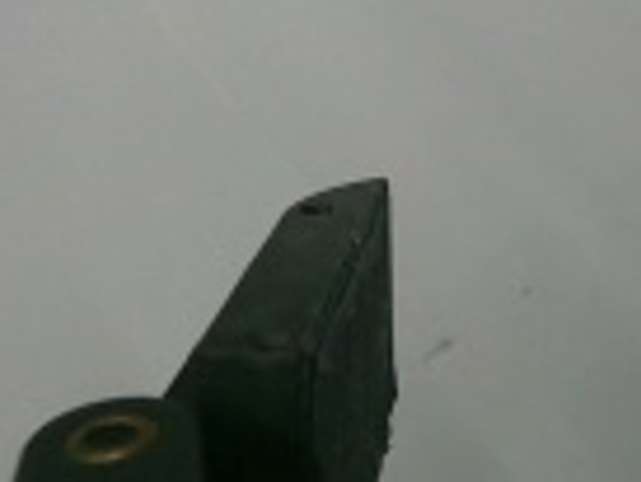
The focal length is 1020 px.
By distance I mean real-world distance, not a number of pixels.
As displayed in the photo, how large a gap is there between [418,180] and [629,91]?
0.147 feet

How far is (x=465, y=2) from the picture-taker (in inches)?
7.94

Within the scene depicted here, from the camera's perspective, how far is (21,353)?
0.199 metres

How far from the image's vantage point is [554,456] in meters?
0.176

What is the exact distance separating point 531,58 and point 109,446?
0.144m

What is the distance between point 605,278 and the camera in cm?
18.2

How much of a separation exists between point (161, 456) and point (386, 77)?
0.141m

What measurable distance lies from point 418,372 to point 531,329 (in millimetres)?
22

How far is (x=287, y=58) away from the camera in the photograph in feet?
0.673

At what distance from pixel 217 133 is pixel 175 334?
0.039m

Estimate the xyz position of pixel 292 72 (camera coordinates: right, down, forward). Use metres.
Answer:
(-0.005, -0.033, 0.204)

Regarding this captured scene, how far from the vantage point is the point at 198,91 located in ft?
0.677

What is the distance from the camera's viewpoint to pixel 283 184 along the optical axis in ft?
0.649

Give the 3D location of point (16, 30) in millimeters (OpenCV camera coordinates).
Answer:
(-59, -42, 217)

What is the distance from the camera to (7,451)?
0.638 ft

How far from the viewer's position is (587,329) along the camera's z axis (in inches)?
7.11

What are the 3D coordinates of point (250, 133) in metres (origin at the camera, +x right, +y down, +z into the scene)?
(-0.012, -0.021, 0.202)

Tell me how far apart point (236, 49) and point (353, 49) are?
23 mm
